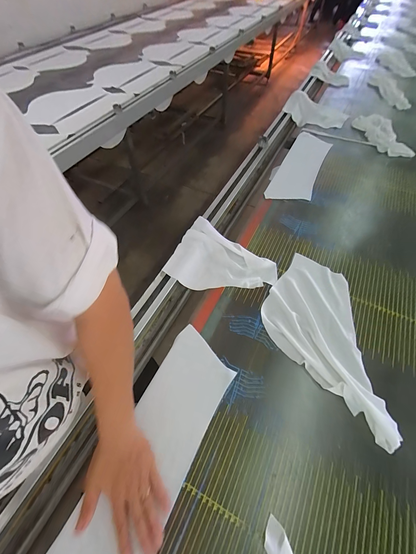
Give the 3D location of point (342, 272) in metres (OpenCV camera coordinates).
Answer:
(0.361, -0.011, 0.638)

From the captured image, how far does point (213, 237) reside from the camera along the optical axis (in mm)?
672

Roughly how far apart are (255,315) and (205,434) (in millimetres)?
267

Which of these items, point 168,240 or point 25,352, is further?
point 168,240

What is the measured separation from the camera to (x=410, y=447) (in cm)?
42.9

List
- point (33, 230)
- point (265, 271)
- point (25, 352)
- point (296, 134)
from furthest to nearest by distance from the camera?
1. point (296, 134)
2. point (265, 271)
3. point (25, 352)
4. point (33, 230)

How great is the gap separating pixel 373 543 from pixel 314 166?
4.367ft

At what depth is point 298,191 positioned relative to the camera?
4.456ft

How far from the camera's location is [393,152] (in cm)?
108.4

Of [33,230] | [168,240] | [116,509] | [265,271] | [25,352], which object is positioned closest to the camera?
[33,230]

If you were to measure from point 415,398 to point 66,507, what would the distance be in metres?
0.728

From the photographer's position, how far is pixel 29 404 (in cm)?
26.8

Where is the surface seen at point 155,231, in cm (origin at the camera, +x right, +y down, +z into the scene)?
(-41.1, -35.4, 187.4)

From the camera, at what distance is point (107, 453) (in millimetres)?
379

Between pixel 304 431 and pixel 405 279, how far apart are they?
479 mm

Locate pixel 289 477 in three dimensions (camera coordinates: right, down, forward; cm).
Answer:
(13.9, 34.2, 40.8)

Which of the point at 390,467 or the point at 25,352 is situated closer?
the point at 25,352

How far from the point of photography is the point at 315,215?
0.830 metres

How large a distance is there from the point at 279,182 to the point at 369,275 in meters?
0.867

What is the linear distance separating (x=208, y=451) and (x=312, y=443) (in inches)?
7.54

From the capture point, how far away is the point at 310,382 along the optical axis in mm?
495

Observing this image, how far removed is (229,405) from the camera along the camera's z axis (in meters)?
0.469

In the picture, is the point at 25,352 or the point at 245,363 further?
the point at 245,363
